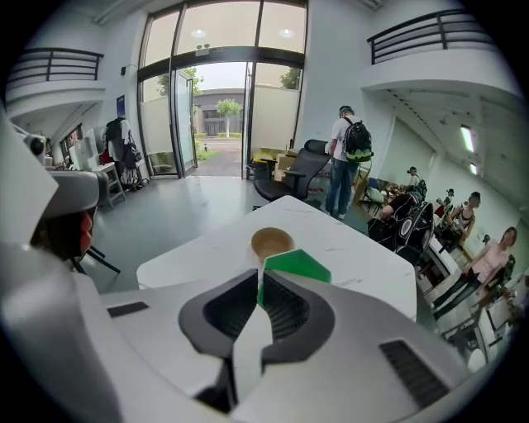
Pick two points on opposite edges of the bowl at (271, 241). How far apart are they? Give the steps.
True size ≈ 10.9 cm
Opposite edges: (253, 251), (287, 233)
Apparent size = √((287 - 253)² + (251 - 233)²) = 38 px
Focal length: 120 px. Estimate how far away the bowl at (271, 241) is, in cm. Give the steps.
Depth = focal length × true size / apparent size = 120 × 10.9 / 38 = 34.4 cm
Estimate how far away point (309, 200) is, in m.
2.221
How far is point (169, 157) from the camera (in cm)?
244.1
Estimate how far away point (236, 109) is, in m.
2.210
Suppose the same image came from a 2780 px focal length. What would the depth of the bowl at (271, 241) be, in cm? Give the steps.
Depth = focal length × true size / apparent size = 2780 × 10.9 / 38 = 797.4 cm
